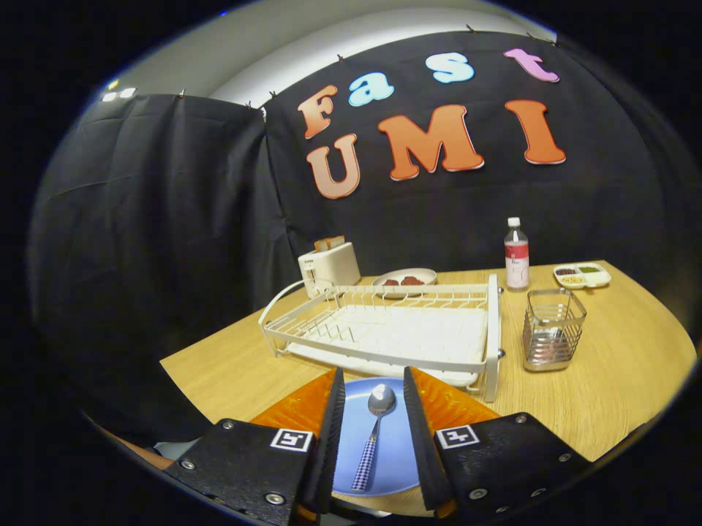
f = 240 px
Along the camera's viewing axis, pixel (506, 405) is 18.4cm out.
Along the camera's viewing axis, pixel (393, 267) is 92.2cm out.
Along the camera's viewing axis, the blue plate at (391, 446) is 17.5cm out.
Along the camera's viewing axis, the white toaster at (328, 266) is 67.7cm out.
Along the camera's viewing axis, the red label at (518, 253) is 43.7cm out.
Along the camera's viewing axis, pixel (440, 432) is 6.2cm out.
